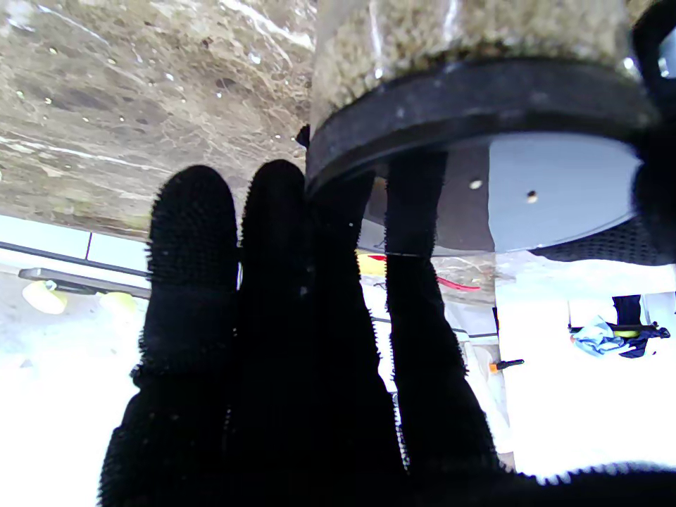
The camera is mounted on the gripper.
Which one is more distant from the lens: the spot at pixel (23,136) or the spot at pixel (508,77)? the spot at pixel (23,136)
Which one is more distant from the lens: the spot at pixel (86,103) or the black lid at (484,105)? the spot at pixel (86,103)
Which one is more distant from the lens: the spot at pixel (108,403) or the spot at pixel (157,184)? the spot at pixel (108,403)
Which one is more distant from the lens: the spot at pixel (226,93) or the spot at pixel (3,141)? the spot at pixel (3,141)
